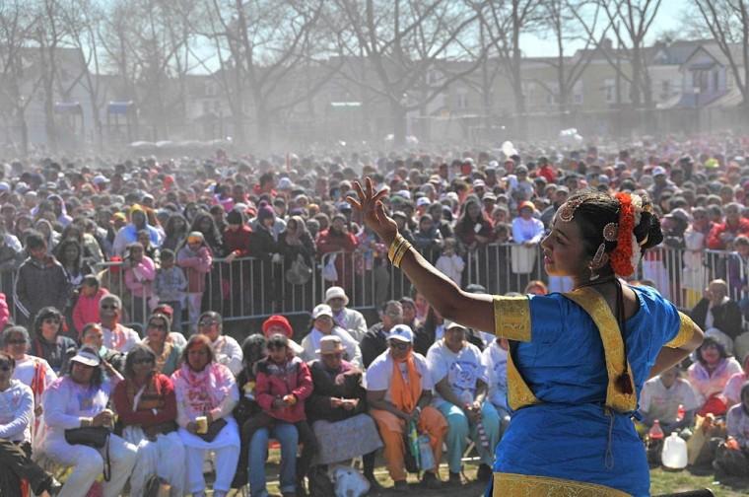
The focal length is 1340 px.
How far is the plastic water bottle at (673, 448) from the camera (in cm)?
945.3
